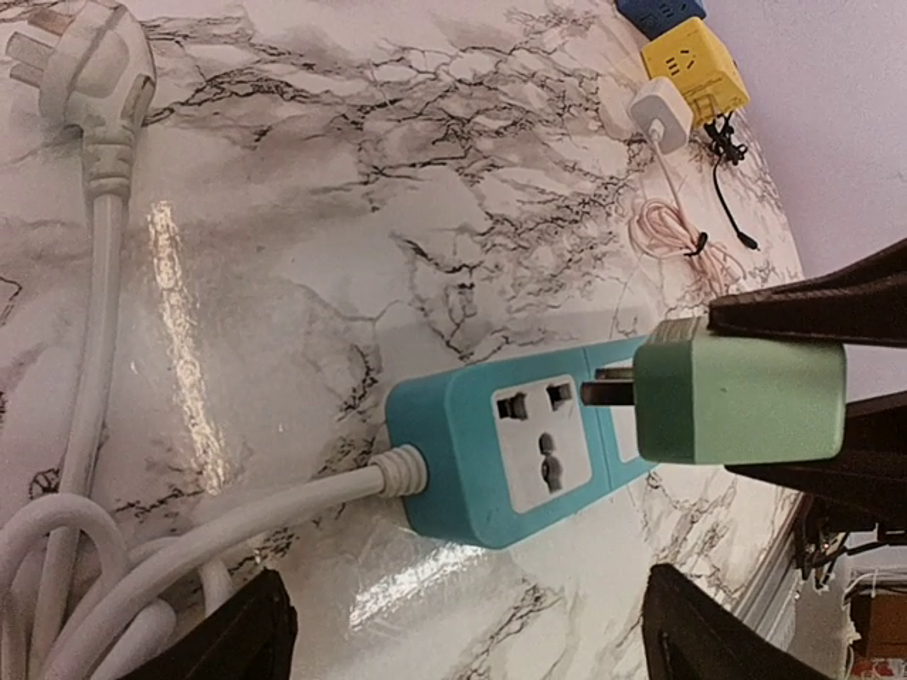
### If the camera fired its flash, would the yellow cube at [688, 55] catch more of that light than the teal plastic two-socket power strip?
no

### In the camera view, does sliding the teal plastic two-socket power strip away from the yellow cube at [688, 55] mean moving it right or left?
left

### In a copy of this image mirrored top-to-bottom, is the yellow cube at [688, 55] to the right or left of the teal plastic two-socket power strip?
right

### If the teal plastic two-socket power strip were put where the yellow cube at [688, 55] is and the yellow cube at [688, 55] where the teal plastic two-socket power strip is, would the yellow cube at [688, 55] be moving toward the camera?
yes

